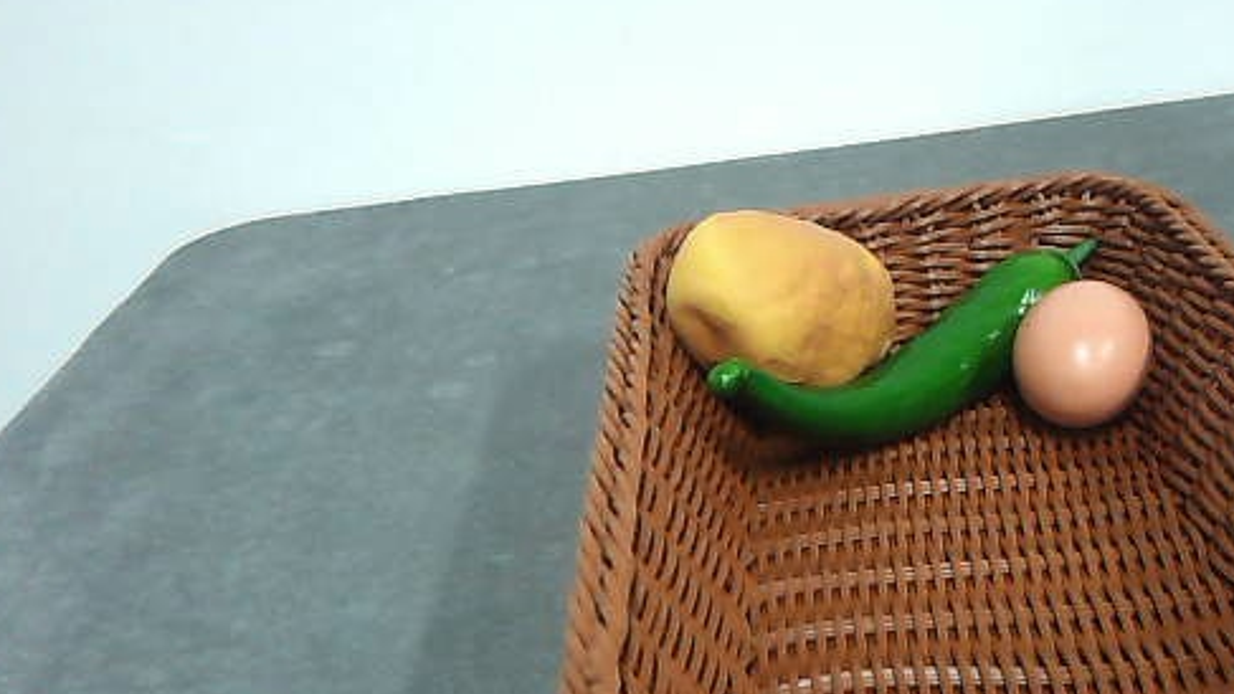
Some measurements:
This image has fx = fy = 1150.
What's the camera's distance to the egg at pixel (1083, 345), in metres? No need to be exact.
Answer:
0.36m
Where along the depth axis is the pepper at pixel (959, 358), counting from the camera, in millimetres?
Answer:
380mm
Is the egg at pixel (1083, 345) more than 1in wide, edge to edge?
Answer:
Yes
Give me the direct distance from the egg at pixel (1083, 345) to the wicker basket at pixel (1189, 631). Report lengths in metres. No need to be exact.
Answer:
0.10m
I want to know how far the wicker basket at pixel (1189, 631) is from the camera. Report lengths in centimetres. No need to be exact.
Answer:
30cm
